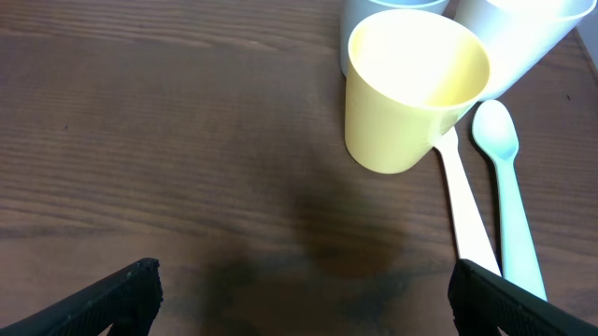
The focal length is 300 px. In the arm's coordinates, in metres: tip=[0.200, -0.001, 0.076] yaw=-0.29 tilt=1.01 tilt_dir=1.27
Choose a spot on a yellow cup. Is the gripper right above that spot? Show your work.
Yellow cup: pixel (418, 75)
Where the gripper would land: (295, 310)
Offset right in the picture ≈ 0.081 m
Offset up in the picture ≈ 0.140 m
Picture right, in the arm's axes = (cos(yaw), sin(yaw)) = (cos(-0.29), sin(-0.29)) = (0.958, -0.286)
Picture up, in the arm's axes = (-sin(yaw), cos(yaw)) = (0.286, 0.958)
Move = offset right × picture right + offset up × picture up = 0.081 × (0.958, -0.286) + 0.140 × (0.286, 0.958) = (0.118, 0.111) m
Target = tip + move = (0.200, -0.001) + (0.118, 0.111) = (0.318, 0.110) m
Length of the move = √(0.118² + 0.111²) = 0.162 m
Lined up (within 0.02 m)? 0.162 ≥ 0.02, so no
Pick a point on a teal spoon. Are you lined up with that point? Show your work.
Teal spoon: pixel (495, 135)
Where the gripper would land: (295, 310)
Offset right in the picture ≈ 0.151 m
Offset up in the picture ≈ 0.120 m
Picture right, in the arm's axes = (cos(yaw), sin(yaw)) = (cos(-0.29), sin(-0.29)) = (0.958, -0.286)
Picture up, in the arm's axes = (-sin(yaw), cos(yaw)) = (0.286, 0.958)
Move = offset right × picture right + offset up × picture up = 0.151 × (0.958, -0.286) + 0.120 × (0.286, 0.958) = (0.179, 0.072) m
Target = tip + move = (0.200, -0.001) + (0.179, 0.072) = (0.379, 0.071) m
Length of the move = √(0.179² + 0.072²) = 0.193 m
Lined up (within 0.02 m)? 0.193 ≥ 0.02, so no
